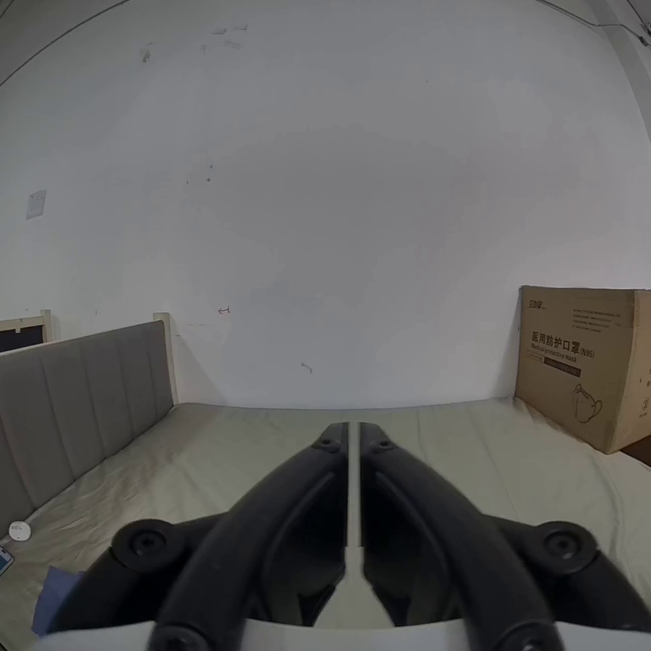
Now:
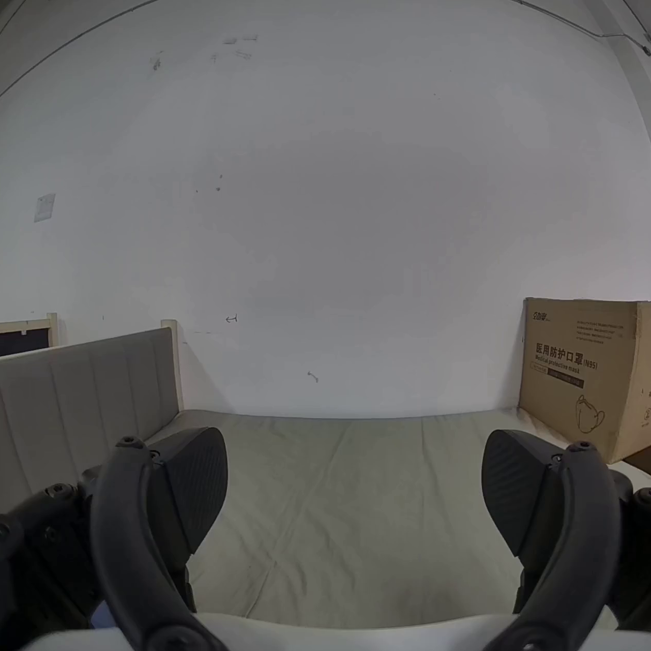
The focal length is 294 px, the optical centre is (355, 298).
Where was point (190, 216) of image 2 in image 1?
[181, 208]
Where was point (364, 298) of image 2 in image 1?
[357, 287]
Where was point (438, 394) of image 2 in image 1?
[433, 383]
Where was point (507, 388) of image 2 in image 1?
[503, 377]
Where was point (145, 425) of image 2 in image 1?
[139, 420]
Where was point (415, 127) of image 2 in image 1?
[408, 114]
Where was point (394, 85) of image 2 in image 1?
[386, 72]
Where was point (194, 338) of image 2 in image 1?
[186, 331]
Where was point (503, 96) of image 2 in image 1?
[498, 83]
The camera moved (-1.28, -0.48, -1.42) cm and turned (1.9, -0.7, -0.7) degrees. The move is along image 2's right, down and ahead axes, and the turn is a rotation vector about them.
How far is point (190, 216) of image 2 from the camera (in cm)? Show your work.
Same point in image 1: (181, 208)
Lens distortion: too large to triangulate
Depth ≈ 110.0 cm
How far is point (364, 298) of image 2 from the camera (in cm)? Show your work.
Same point in image 1: (357, 287)
Lens distortion: small
With the camera's turn undone = (357, 287) rotated by (-1.9, 0.7, 0.7) degrees = (361, 297)
Shift in x = 361 − 364 = -3 px, too small to triangulate
Depth ≈ 113.7 cm
